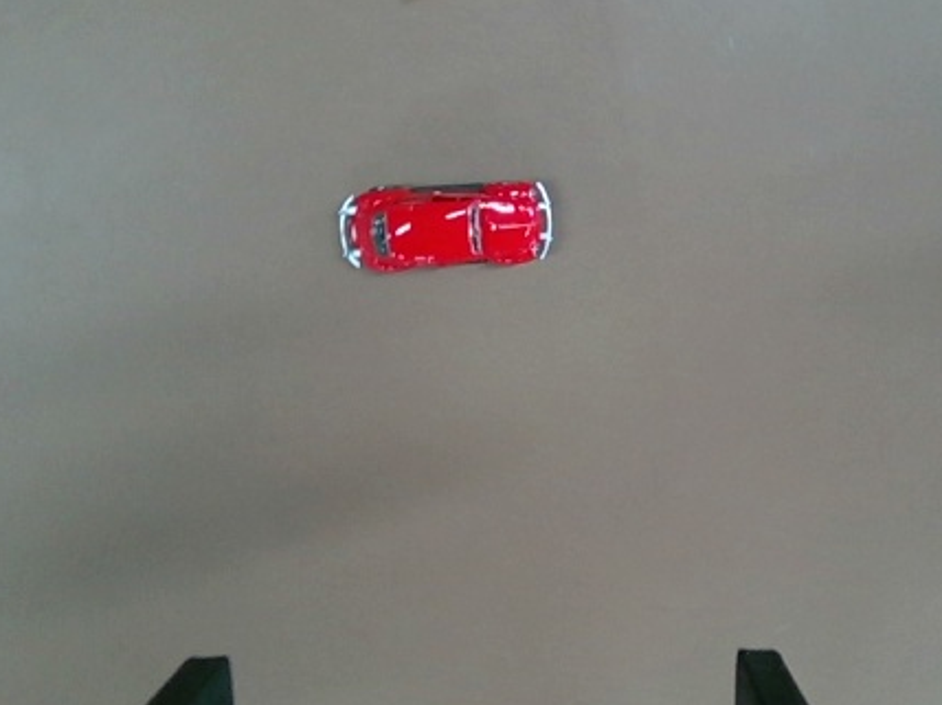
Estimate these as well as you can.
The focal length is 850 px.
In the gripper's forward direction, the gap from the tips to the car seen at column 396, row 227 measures 31.1 cm.
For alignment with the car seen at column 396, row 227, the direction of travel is left.
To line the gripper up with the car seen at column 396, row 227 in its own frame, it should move 7.0 cm to the left and 10.1 cm up.
